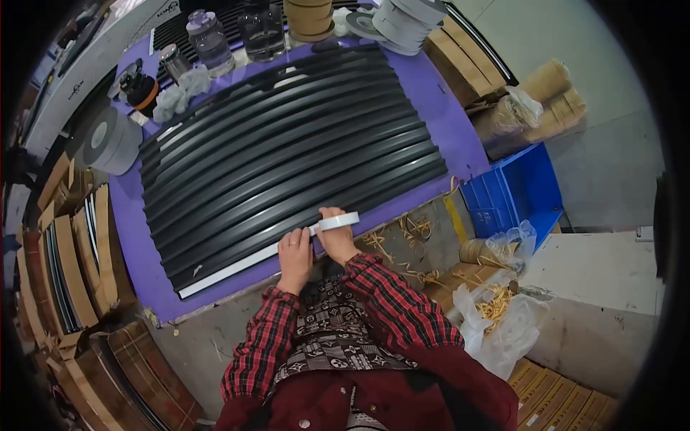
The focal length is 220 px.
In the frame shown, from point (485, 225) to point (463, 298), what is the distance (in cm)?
74.8

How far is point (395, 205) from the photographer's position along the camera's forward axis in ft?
1.762

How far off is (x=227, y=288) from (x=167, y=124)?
0.510 metres

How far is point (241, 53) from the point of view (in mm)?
509

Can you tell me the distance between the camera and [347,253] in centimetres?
43.4

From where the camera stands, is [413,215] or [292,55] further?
[413,215]

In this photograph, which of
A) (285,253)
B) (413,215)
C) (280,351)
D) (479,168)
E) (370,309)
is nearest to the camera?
(280,351)

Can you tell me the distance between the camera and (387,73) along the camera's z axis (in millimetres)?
529

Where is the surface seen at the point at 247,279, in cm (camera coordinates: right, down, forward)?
(-20.7, 12.5, 49.5)

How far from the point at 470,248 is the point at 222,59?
1.573 meters

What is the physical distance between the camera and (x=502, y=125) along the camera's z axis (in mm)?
987

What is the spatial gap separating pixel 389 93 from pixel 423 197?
309mm

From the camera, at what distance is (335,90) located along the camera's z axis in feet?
1.665

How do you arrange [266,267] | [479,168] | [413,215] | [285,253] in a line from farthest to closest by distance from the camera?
[413,215] > [479,168] > [266,267] > [285,253]

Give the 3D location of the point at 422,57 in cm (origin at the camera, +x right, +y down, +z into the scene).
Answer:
(31.1, -59.5, 55.6)

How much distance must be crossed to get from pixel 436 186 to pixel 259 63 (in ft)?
2.080

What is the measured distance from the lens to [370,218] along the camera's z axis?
0.524 meters

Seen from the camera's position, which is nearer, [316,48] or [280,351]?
[280,351]

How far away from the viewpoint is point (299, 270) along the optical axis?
0.441m

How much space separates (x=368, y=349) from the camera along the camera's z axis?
270 millimetres

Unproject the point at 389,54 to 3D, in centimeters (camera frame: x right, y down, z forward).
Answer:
(17.8, -55.4, 53.4)

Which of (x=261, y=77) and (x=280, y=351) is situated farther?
(x=261, y=77)

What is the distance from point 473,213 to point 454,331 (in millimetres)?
1354
